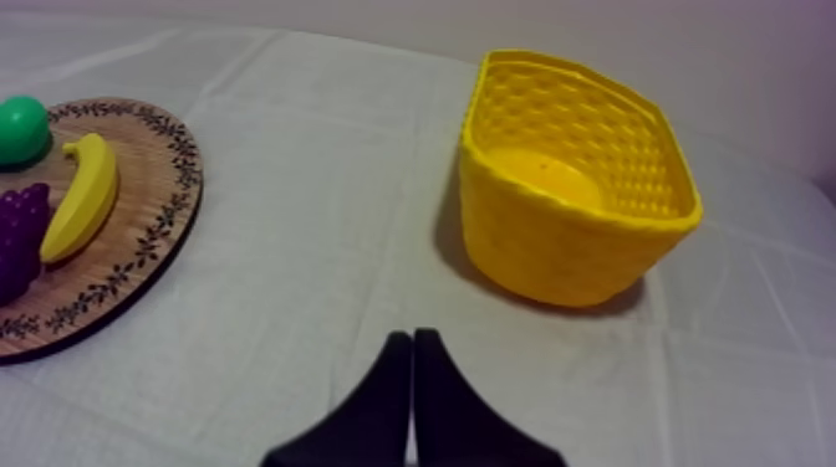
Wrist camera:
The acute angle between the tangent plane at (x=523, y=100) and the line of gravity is 5 degrees.
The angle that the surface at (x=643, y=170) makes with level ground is 76 degrees.
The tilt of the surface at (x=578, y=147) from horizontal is 75 degrees.
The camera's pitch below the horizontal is 45 degrees.
